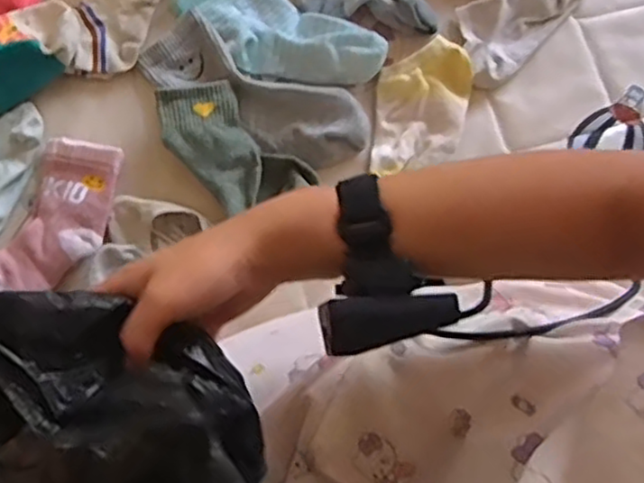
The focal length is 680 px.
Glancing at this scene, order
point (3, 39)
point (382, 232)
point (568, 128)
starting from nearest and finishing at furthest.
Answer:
point (382, 232), point (3, 39), point (568, 128)

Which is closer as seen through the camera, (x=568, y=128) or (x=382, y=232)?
(x=382, y=232)

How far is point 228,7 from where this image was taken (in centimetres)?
60.6

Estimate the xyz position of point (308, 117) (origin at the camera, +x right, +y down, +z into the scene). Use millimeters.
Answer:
(-14, -112, 591)

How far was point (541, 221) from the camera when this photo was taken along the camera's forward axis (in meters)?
0.37

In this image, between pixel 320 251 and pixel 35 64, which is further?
pixel 35 64

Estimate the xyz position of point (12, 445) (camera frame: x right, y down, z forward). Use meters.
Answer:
(-0.169, 0.108, 0.370)

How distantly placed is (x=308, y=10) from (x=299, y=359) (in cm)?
32.5

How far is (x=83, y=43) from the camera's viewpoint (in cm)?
57.7

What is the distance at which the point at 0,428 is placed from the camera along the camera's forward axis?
1.211 feet

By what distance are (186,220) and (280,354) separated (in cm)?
15.4

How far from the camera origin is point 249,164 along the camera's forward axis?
0.58m

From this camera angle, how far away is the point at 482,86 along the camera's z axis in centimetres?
63.0

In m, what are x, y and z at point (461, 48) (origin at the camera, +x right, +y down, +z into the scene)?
(0.123, -0.179, 0.615)

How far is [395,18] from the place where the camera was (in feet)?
2.02

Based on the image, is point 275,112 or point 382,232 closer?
point 382,232

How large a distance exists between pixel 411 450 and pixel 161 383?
0.18 metres

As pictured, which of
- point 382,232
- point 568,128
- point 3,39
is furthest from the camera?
point 568,128

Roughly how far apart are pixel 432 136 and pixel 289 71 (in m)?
0.14

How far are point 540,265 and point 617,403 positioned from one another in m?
0.10

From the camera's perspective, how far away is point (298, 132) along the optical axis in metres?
0.59

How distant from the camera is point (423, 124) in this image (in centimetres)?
62.2

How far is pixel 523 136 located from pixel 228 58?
27.8 centimetres
